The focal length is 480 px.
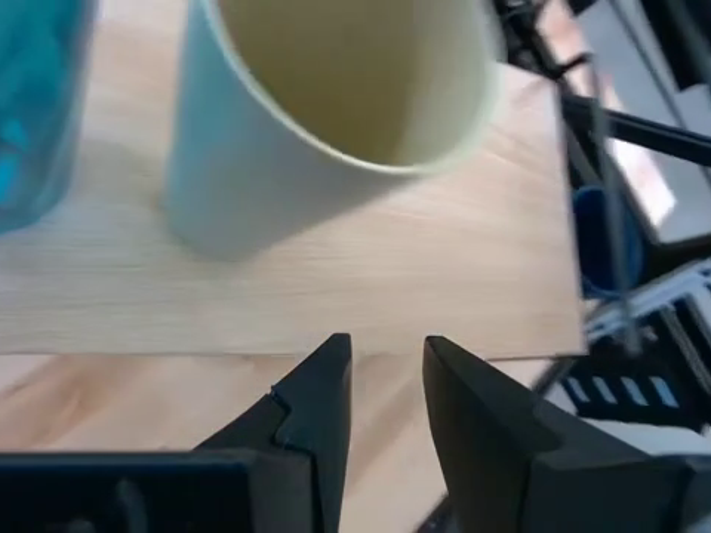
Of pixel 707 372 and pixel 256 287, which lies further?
pixel 707 372

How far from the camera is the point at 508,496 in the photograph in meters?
0.06

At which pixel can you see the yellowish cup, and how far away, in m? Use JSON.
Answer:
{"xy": [311, 102], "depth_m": 0.159}

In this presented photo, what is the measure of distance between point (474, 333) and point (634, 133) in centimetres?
34.2

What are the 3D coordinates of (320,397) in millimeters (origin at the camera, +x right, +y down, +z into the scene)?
(-5, 20, 73)

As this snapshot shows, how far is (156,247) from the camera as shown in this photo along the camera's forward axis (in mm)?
198

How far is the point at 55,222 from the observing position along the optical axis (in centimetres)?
18.2

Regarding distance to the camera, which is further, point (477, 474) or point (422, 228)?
point (422, 228)

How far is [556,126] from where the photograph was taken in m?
0.34

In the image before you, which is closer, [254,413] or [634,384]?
[254,413]

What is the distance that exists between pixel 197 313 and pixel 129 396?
0.15 metres

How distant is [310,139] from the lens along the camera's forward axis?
95 mm

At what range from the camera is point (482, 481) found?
73 millimetres

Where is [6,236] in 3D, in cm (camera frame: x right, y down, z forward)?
(-13.0, -1.1, 17.4)

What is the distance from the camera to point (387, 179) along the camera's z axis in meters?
0.11

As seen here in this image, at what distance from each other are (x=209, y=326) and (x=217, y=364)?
0.15 m

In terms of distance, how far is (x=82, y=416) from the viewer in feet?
0.97

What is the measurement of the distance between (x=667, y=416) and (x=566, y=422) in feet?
2.31
